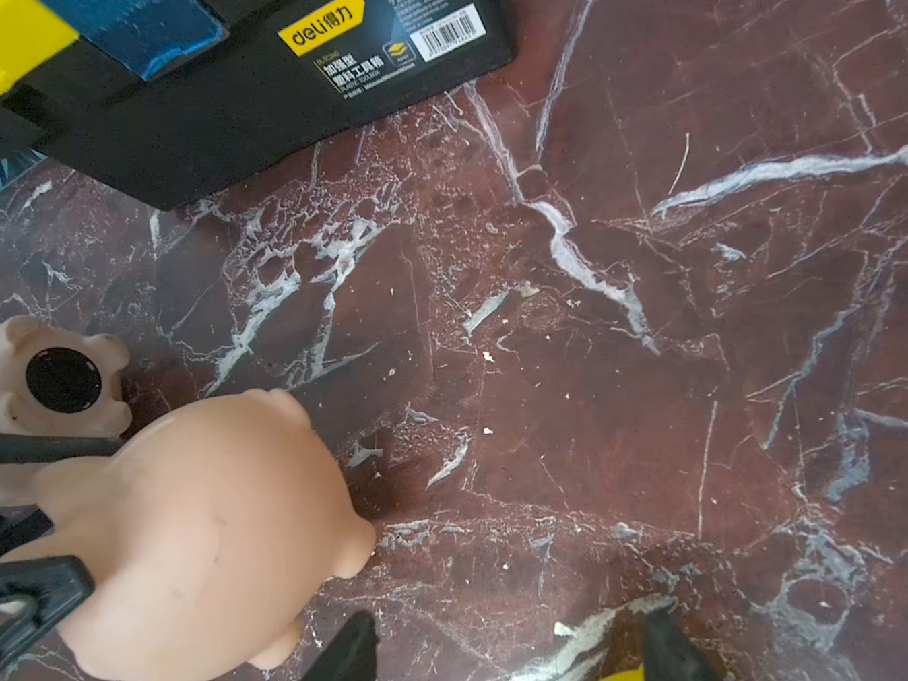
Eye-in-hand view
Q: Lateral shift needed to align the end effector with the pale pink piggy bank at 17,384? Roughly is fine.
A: 0.32 m left
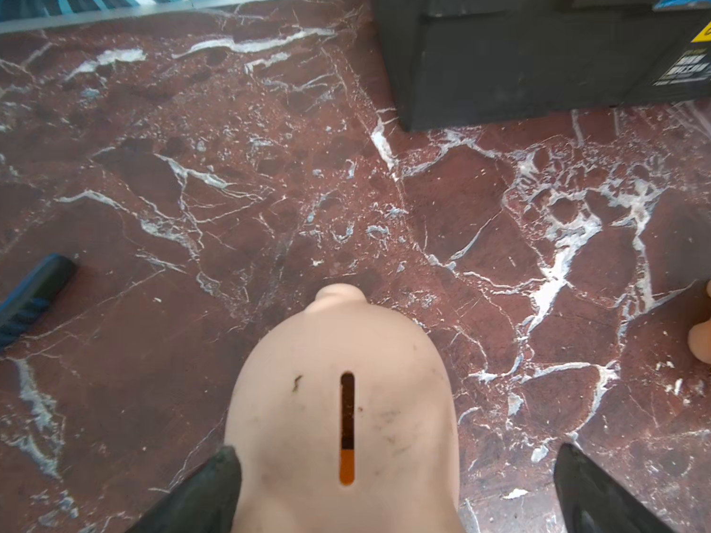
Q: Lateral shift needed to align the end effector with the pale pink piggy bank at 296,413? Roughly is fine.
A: 0.03 m left
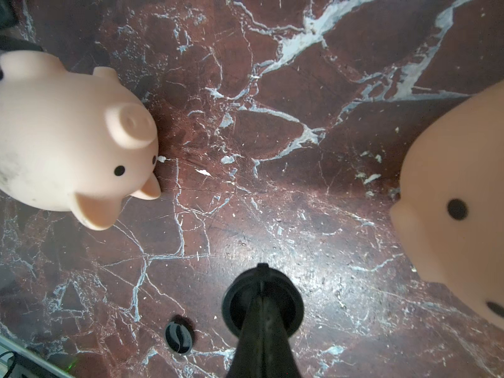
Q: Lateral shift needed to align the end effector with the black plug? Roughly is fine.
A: 0.09 m left
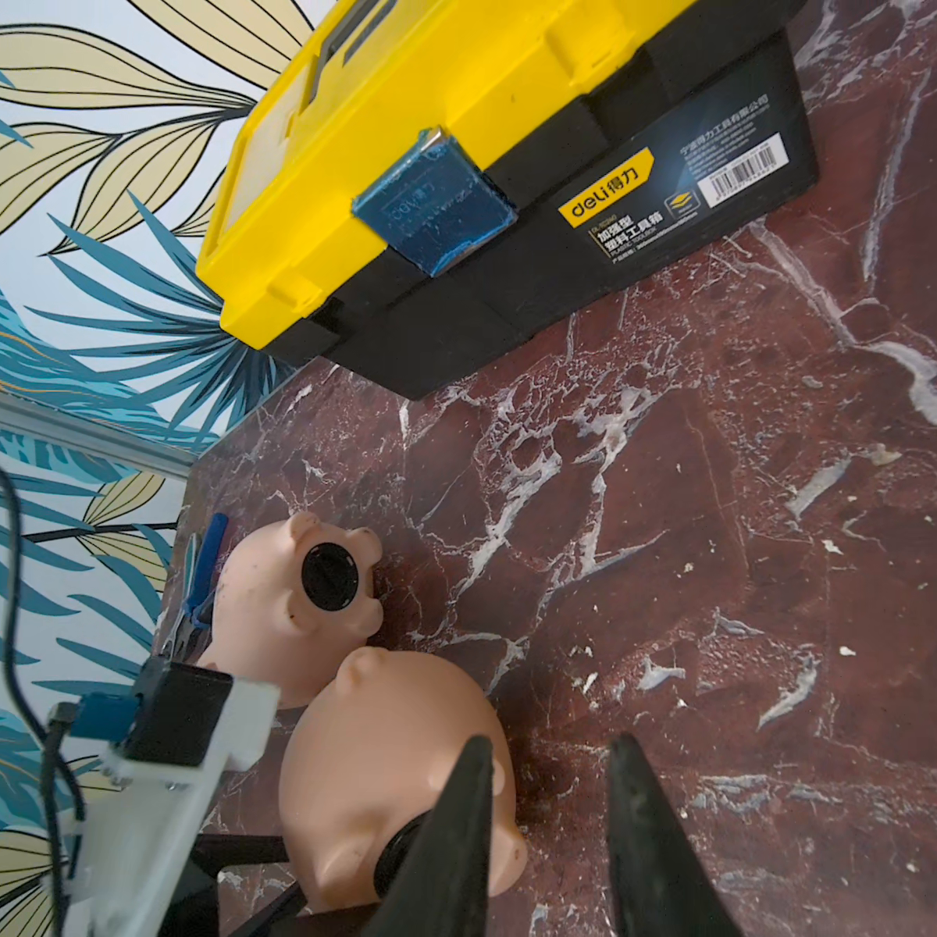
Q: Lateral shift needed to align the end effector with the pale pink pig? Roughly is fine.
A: 0.18 m left
